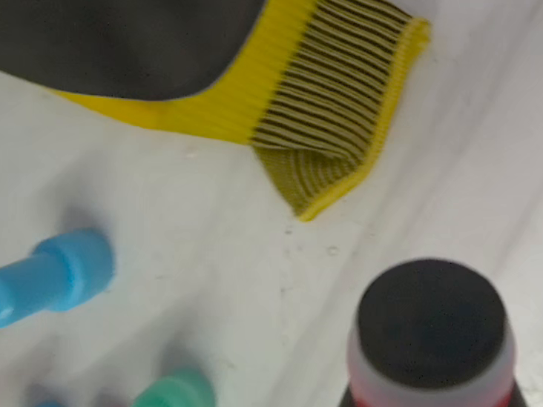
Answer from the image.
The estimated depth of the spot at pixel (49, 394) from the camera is 26.0 cm.
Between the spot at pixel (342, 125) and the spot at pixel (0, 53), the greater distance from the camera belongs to the spot at pixel (0, 53).
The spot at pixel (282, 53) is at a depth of 16.8 cm.
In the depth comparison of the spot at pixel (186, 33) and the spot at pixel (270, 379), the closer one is the spot at pixel (186, 33).
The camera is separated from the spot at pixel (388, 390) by 7.0 cm.
